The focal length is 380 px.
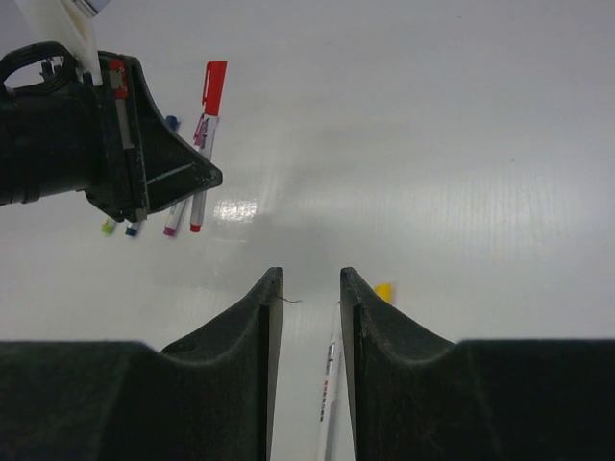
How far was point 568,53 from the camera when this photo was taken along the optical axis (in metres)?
0.326

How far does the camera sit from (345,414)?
28.9cm

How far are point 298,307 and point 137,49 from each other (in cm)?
40.6

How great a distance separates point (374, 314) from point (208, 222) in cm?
30.6

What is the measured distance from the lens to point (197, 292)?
35.5 cm

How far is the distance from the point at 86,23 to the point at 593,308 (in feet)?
1.185

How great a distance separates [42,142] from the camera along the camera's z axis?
7.62 inches

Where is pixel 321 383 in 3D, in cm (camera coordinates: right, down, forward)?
(0.6, 11.8, 30.1)

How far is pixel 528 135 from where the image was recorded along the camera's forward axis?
12.37 inches

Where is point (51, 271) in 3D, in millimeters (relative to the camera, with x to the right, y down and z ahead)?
(-291, 40, 412)

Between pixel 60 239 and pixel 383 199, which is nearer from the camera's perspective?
pixel 383 199

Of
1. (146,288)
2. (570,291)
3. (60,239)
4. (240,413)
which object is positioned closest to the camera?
(240,413)

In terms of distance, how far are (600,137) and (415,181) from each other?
0.147m

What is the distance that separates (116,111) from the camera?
0.684 ft

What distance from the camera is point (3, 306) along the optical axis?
416 millimetres

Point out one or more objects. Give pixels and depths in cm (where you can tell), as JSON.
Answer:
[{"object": "uncapped pen", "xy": [329, 385], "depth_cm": 29.8}, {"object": "loose yellow cap", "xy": [383, 290]}]

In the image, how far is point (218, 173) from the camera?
1.006 feet

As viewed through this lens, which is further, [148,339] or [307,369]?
[148,339]
